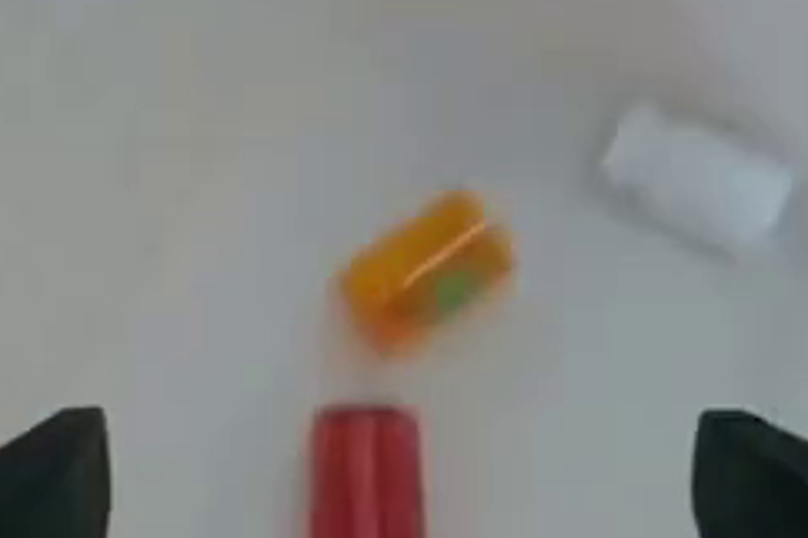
Query: Of the roll or the red bottle at (362, 529), which one would someone be wrong to call the one on the left in this photo?
A) the red bottle B) the roll
Result: B) the roll
Query: Scanning the photo bottom row first and moving up, which gets encountered earlier, the red bottle at (362, 529) or the roll?
A) the roll B) the red bottle
Result: B) the red bottle
Query: If the image were flipped vertically, which would be further left, the red bottle at (362, 529) or the roll?
A) the roll B) the red bottle
Result: B) the red bottle
